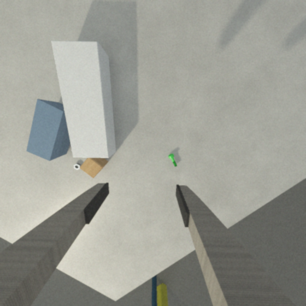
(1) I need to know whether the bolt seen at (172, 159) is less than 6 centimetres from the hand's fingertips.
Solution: No
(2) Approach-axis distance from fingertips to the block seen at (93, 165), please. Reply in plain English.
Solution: It's 7.1 centimetres.
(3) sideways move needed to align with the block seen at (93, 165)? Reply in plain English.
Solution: Maybe 8.2 centimetres left.
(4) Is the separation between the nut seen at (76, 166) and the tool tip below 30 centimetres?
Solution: Yes
